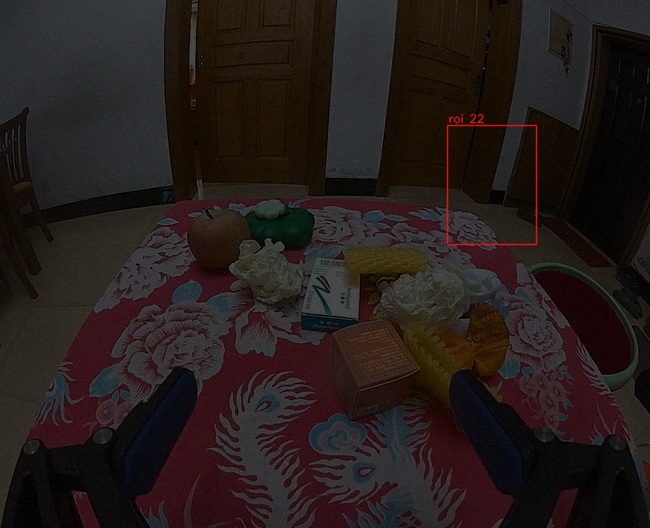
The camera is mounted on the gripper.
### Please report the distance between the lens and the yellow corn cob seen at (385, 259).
0.28 metres

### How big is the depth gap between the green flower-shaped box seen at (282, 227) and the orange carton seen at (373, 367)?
0.19 metres

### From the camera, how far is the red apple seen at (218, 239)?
0.30 metres

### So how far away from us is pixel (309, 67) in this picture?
1.62 metres

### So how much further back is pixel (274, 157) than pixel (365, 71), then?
0.46 metres

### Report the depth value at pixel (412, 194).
2.13 metres

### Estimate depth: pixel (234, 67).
1.63 metres

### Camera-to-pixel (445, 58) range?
1.71 metres

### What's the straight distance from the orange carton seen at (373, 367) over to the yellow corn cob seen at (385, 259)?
0.12 metres

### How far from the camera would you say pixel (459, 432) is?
0.18 metres

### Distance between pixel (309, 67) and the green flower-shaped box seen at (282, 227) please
1.74 metres

